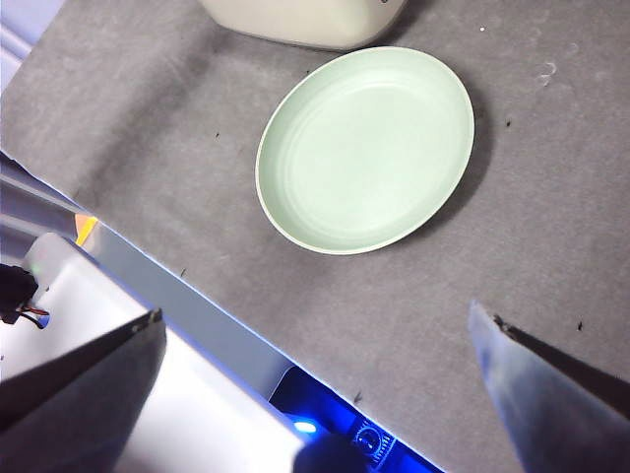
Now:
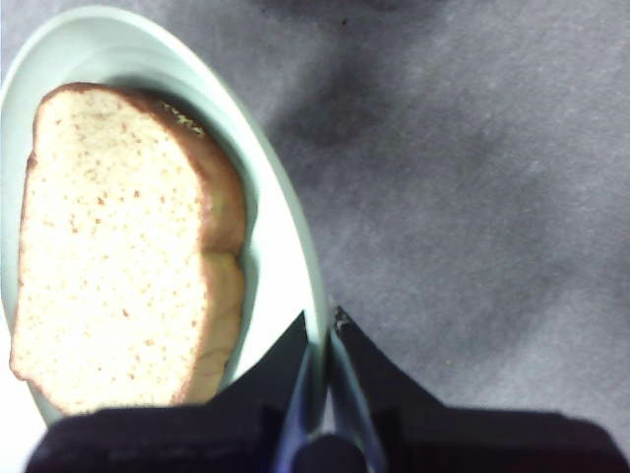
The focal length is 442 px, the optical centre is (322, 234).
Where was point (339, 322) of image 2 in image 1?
on the gripper
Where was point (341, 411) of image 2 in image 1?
on the gripper
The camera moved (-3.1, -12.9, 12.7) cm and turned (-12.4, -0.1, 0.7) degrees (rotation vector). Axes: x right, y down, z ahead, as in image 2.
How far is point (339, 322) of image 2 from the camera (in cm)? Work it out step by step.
Match in image 1: it moves with the camera, so can't triangulate
Depth by eye ≈ 12.0 cm
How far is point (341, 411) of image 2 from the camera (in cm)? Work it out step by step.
Match in image 1: it moves with the camera, so can't triangulate
Depth by eye ≈ 10.2 cm
